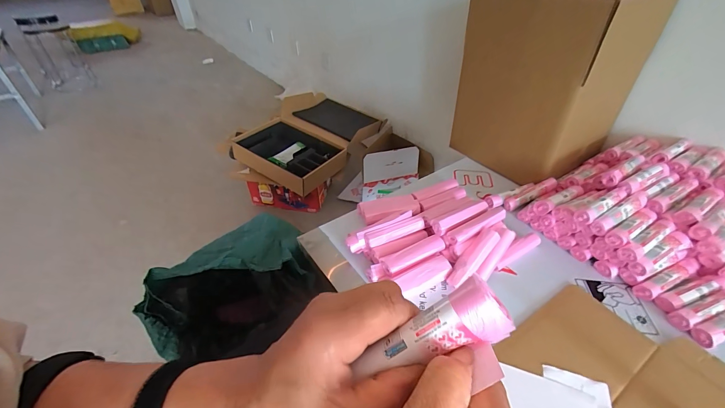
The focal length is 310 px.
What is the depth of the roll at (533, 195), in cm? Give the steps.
Edges: (504, 208), (557, 180)
Real size ~ 12.9 cm
Size in pixels = sqrt((557 - 504)**2 + (208 - 180)**2) = 60 px
Distance from the camera = focal length * real size / size in pixels = 310 * 12.9 / 60 = 66.7 cm
